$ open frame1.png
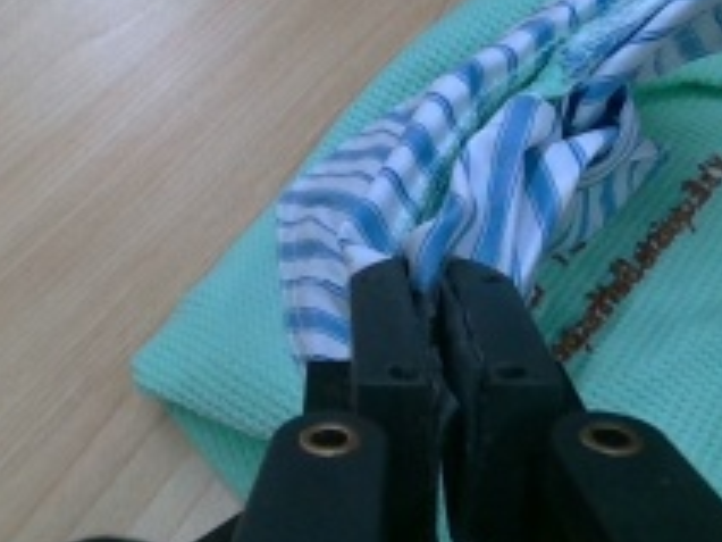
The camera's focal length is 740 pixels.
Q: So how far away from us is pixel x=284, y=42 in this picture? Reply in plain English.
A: The distance between the camera and pixel x=284, y=42 comes out to 24.0 cm.
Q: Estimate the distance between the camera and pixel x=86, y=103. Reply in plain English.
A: From the lens, pixel x=86, y=103 is about 23.2 cm away.
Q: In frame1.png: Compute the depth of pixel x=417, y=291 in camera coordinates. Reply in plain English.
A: Along the camera's viewing axis, pixel x=417, y=291 is 9.9 cm out.
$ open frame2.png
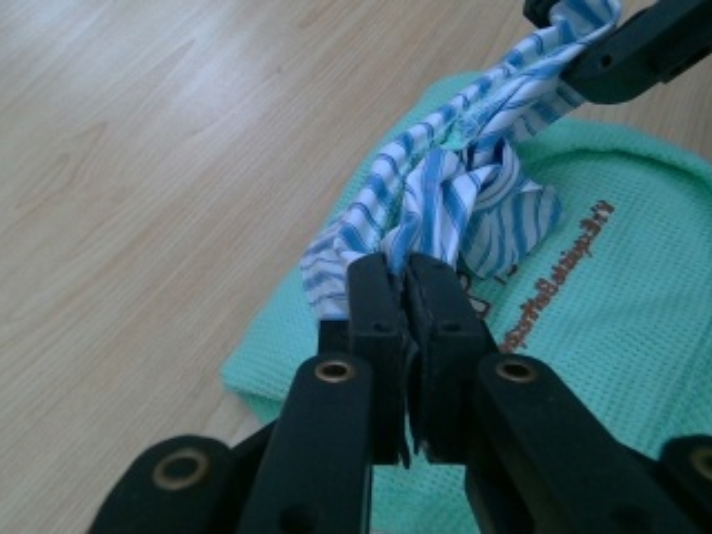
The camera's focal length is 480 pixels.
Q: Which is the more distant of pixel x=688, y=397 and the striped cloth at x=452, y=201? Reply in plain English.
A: In this photo, of pixel x=688, y=397 and the striped cloth at x=452, y=201, the more distant one is pixel x=688, y=397.
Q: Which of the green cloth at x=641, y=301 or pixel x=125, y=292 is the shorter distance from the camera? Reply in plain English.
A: For the green cloth at x=641, y=301 versus pixel x=125, y=292, closer to the camera is the green cloth at x=641, y=301.
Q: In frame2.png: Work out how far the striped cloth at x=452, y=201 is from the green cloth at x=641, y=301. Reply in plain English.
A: Between the striped cloth at x=452, y=201 and the green cloth at x=641, y=301, the distance is 11.2 cm.
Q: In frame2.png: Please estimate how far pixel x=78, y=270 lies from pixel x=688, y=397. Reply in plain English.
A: The Euclidean distance from pixel x=78, y=270 to pixel x=688, y=397 measures 23.7 cm.
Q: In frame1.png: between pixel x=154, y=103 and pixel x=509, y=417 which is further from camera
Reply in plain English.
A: Between pixel x=154, y=103 and pixel x=509, y=417, the one lying at greater depth is pixel x=154, y=103.
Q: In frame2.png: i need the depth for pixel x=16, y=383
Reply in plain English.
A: The z-distance from the camera to pixel x=16, y=383 is 18.5 cm.
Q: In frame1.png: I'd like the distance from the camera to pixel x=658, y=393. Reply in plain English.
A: The estimated depth of pixel x=658, y=393 from the camera is 16.9 cm.
